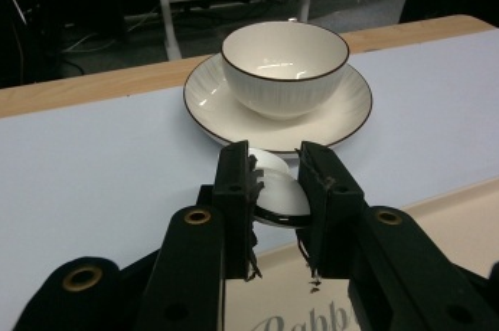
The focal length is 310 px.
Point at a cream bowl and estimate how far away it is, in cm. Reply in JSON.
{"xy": [284, 56], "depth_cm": 32.6}
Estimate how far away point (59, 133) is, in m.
0.309
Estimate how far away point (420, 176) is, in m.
0.270
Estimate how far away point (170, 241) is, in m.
0.065
